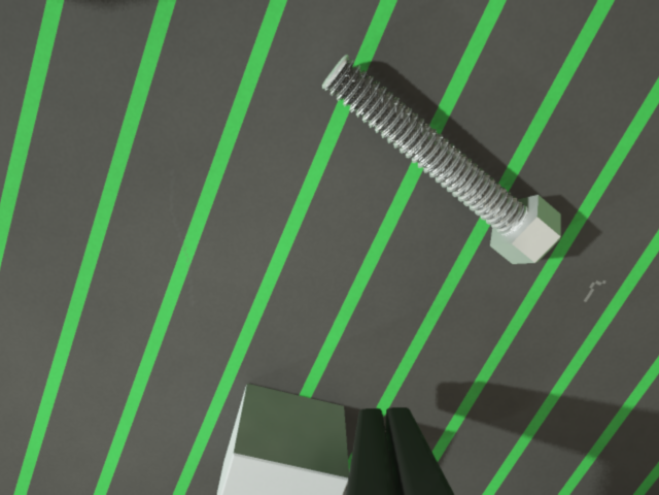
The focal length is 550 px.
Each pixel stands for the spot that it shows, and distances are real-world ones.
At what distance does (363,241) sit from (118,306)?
0.059 meters

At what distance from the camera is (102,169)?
0.117 m

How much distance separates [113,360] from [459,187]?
91 millimetres

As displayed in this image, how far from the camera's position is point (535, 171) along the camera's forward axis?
120mm

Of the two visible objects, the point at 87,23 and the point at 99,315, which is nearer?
the point at 87,23

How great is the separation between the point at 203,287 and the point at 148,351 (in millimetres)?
22

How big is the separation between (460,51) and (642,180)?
5.0 cm

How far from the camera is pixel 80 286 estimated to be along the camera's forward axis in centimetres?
12.7

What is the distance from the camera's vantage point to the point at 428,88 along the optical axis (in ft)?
0.370

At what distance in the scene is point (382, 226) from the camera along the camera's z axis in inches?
4.85

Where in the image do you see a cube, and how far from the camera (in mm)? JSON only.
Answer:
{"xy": [285, 447], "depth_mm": 120}

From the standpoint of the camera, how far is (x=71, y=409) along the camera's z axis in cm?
13.8

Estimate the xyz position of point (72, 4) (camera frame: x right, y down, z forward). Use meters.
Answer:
(-0.049, -0.047, 0.106)

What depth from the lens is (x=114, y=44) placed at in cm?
10.8

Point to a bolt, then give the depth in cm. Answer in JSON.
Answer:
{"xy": [510, 217], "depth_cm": 11.3}

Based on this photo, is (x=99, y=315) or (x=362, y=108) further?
(x=99, y=315)

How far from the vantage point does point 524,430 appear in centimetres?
14.4

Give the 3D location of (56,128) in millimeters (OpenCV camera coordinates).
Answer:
(-56, -25, 114)
